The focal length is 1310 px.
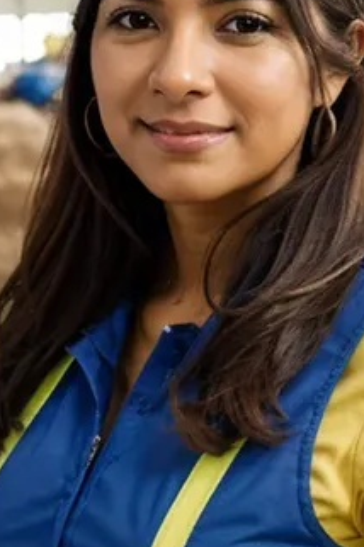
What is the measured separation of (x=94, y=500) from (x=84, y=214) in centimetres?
52

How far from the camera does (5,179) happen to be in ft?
39.8

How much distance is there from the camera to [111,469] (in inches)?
55.9

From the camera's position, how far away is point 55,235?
1.82 meters

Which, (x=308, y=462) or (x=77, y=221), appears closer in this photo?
(x=308, y=462)

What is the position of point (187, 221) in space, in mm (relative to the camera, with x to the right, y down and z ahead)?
(7, -64, 1607)

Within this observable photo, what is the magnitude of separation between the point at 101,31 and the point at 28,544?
1.91ft

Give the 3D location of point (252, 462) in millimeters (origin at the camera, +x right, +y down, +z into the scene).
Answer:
(71, 192, 1327)

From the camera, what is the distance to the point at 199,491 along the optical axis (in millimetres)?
1338

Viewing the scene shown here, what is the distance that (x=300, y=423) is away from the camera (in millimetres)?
1316

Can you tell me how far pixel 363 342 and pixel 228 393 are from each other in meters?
0.15

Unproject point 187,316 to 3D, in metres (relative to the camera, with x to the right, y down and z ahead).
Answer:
(0.01, 0.05, 1.65)

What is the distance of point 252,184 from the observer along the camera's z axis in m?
1.53

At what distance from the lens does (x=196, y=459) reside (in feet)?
4.48

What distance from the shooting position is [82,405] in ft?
5.19

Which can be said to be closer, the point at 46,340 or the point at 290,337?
the point at 290,337

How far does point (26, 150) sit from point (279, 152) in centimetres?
1153

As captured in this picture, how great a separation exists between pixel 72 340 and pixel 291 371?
0.42 metres

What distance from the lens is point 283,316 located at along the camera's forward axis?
138 cm

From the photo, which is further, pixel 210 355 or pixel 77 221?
pixel 77 221

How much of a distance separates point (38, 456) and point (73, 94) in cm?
48
